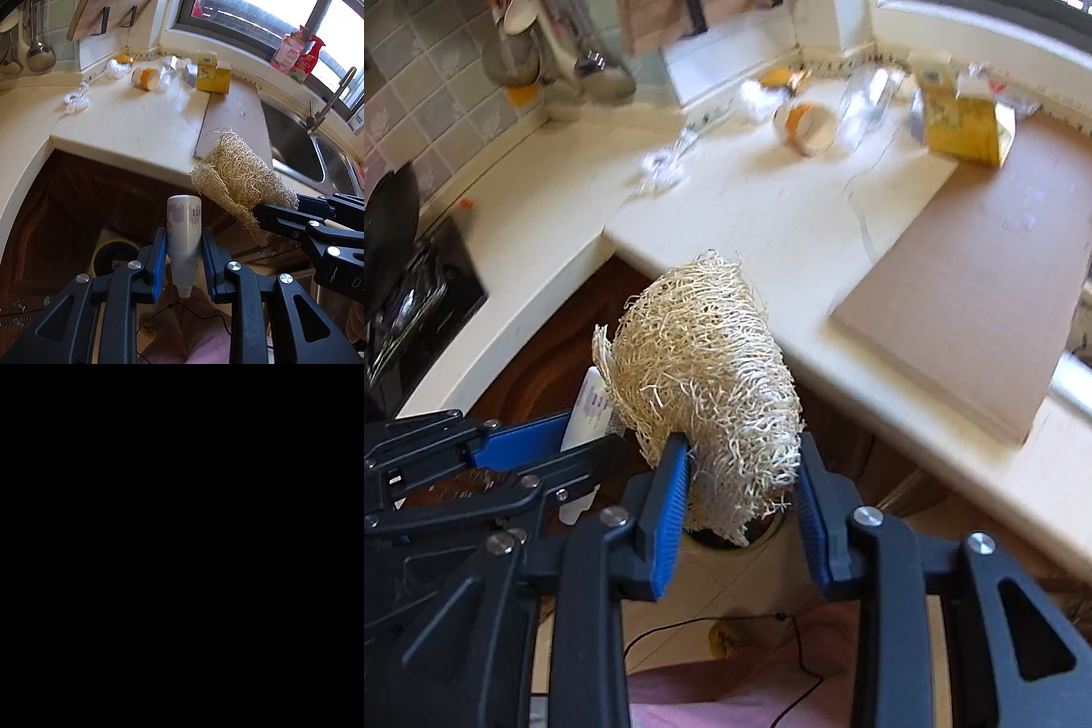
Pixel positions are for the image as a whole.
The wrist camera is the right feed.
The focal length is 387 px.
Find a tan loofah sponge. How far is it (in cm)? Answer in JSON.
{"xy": [703, 363], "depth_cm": 11.4}
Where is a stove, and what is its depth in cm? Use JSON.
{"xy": [416, 288], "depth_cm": 46.2}
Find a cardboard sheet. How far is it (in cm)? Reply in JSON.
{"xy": [990, 262], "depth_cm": 26.1}
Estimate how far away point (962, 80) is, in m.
0.256
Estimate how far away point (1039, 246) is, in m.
0.257
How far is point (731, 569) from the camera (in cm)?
85.2
